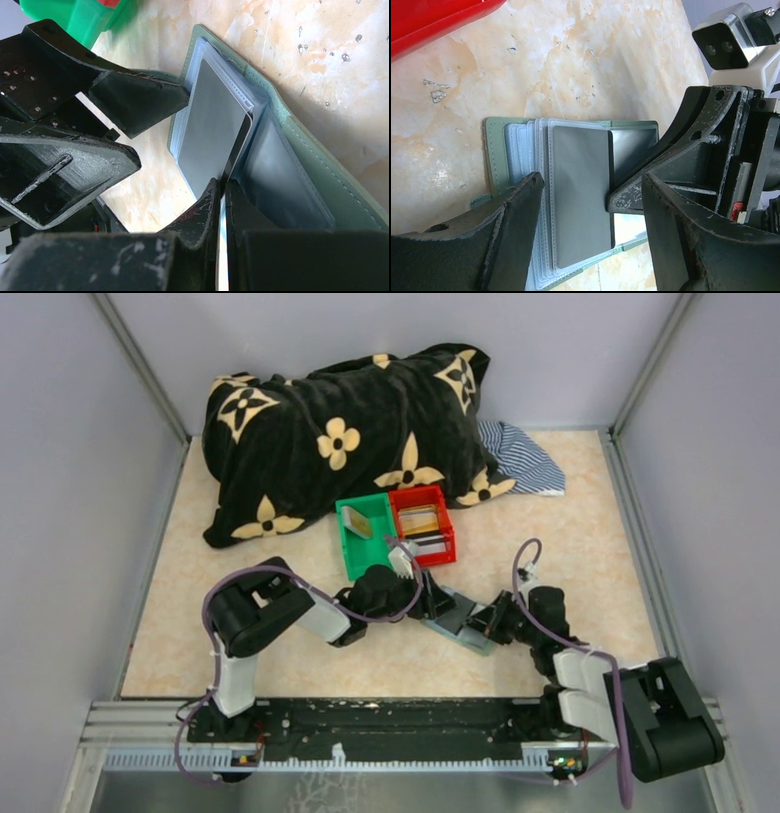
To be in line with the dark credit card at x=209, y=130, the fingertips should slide 0.010 m to the left.
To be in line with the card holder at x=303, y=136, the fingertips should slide 0.033 m to the right.
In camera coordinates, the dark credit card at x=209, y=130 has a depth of 0.151 m.
